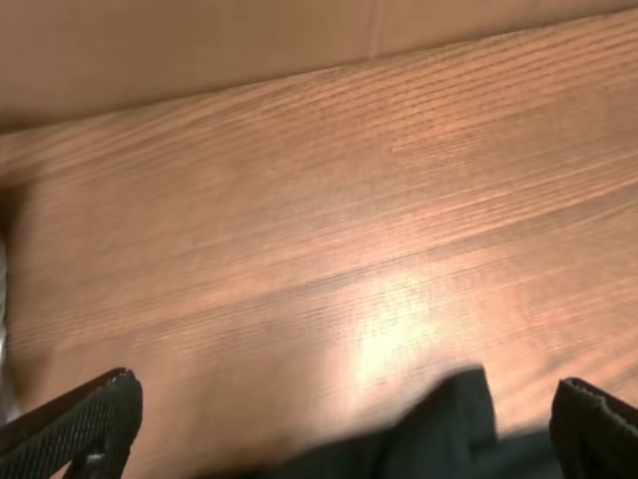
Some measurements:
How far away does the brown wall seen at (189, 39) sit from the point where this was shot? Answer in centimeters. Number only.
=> 28.3
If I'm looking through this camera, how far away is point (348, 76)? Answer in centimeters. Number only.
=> 34.6
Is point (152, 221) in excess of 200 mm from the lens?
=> Yes
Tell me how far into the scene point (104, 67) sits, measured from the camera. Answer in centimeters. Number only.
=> 29.2
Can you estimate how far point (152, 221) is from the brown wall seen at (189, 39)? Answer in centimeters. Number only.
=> 12.4
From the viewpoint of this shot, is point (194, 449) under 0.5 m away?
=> Yes
